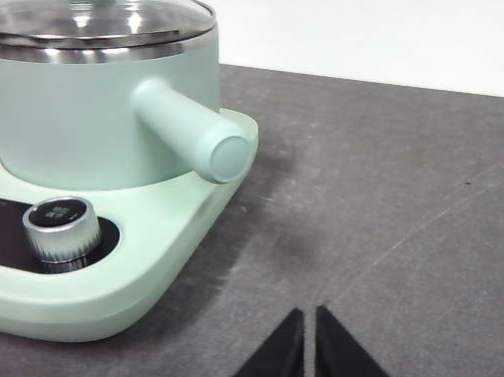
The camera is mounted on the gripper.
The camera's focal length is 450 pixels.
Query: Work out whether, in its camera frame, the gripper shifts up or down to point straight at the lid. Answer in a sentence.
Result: In image space, the end effector points at the lid after moving up.
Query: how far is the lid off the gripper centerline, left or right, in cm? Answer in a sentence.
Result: The lateral move that lines the hand up with the lid is 13 centimeters left.
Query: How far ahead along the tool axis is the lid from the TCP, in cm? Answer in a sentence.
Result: The approach-axis offset between the TCP and the lid is 18 centimeters.
